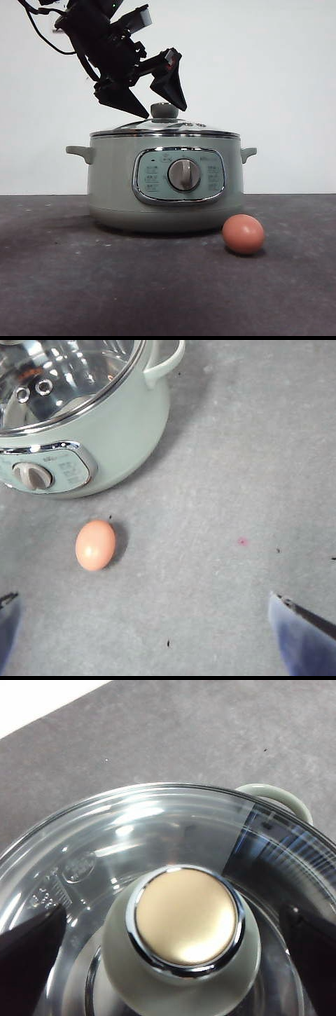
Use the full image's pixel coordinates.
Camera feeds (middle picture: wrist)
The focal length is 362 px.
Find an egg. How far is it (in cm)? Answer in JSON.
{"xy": [95, 545], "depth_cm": 38.5}
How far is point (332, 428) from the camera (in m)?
0.422
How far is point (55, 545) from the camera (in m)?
0.436
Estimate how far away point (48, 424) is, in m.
0.331
